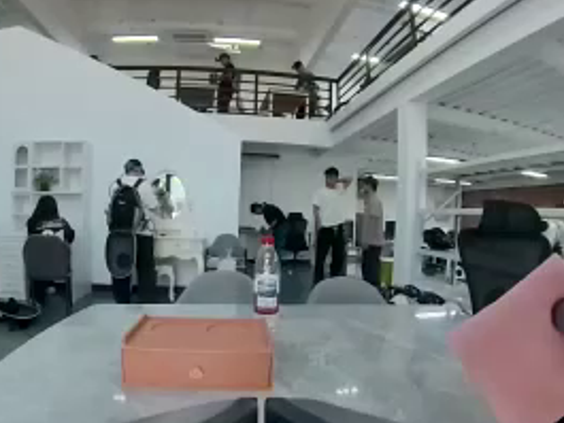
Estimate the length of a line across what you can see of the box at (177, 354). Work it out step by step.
Physical size ~ 23.9 cm
Edges: (122, 354), (273, 354)
Apparent size = 273 - 122 = 151 px
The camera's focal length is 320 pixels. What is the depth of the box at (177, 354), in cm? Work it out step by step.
Distance from the camera = focal length * physical size / apparent size = 320 * 23.9 / 151 = 50.6 cm
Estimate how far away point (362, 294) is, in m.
1.119
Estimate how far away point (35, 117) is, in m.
3.370
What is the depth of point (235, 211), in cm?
397.4
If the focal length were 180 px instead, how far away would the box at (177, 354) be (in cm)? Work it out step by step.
Distance from the camera = focal length * physical size / apparent size = 180 * 23.9 / 151 = 28.5 cm
